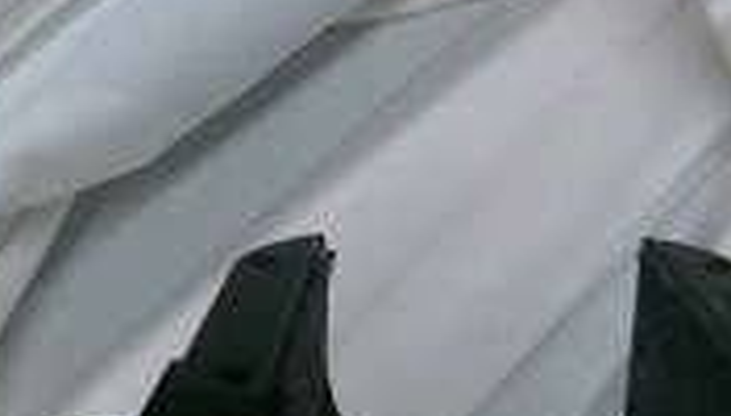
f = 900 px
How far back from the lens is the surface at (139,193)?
22.3 cm
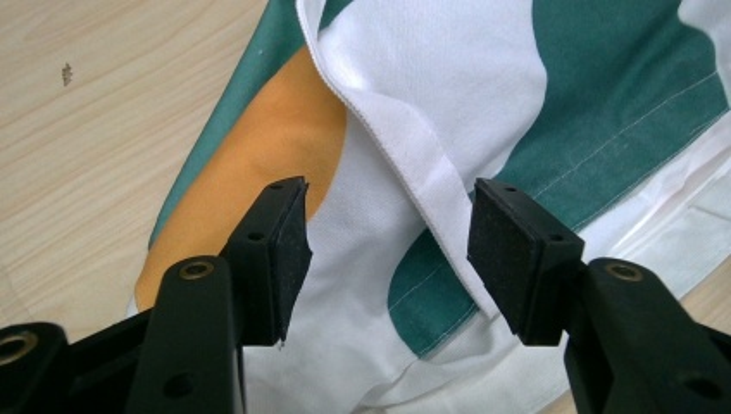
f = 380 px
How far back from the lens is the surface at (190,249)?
13.7 cm
